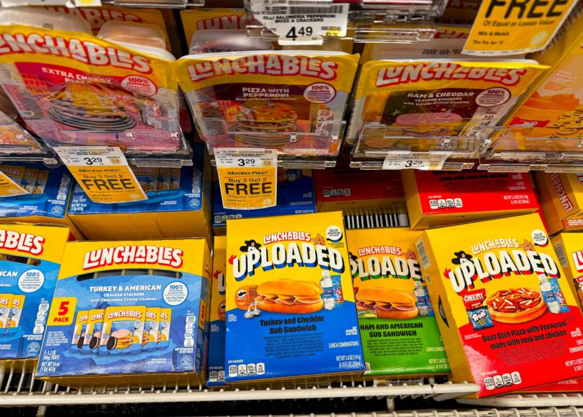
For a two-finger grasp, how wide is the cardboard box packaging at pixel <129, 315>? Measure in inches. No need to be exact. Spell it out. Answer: Eight inches.
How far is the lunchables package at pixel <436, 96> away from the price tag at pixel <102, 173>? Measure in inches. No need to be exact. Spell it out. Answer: Fifteen inches.
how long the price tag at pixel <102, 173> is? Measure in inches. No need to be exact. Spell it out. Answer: Five inches.
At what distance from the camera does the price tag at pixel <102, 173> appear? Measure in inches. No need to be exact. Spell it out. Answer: Twenty-five inches.
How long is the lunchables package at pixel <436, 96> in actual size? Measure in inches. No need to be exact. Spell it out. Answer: Seven inches.
